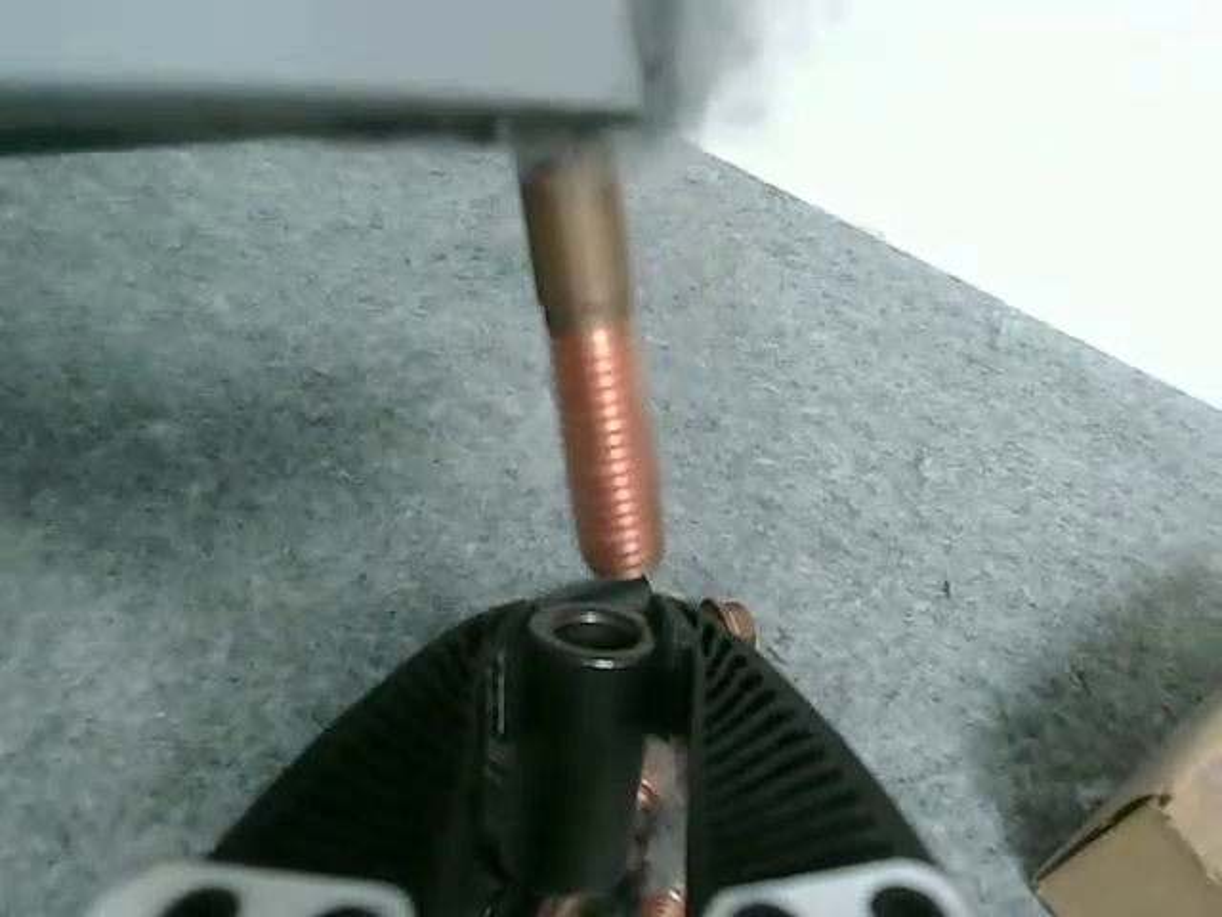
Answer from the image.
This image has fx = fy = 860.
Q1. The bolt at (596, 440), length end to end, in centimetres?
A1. 4.8 centimetres

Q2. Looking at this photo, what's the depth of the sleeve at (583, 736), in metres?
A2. 0.106 metres

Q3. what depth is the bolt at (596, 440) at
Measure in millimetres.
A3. 94 millimetres

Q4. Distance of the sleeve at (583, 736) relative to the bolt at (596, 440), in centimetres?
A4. 3.8 centimetres

